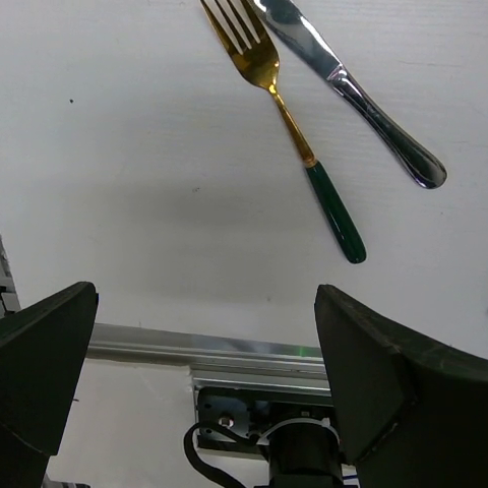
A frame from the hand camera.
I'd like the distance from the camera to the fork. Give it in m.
0.22 m
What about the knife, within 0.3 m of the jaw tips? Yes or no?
yes
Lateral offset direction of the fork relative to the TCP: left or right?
right
